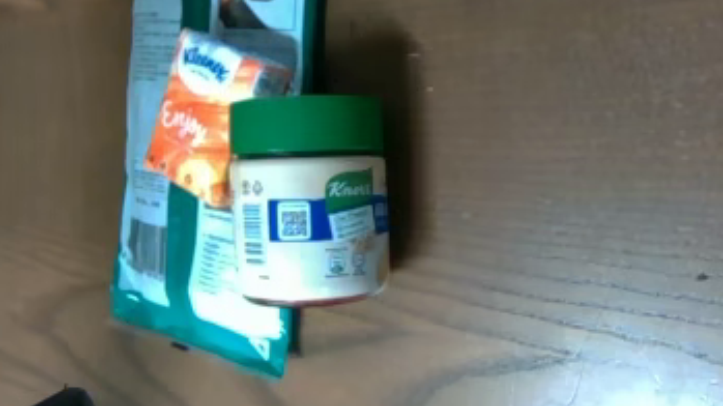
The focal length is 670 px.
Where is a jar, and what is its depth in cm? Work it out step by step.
Position in the image: (305, 139)
Endpoints: (304, 96), (314, 305)
Size in the image = √((314 - 304)² + (305 - 96)²) = 209 px
Real size ≈ 8.2 cm
Depth = focal length · real size / size in the image = 670 · 8.2 / 209 = 26.3 cm
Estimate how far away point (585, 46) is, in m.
0.264
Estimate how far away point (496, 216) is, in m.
0.288
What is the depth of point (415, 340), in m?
0.312
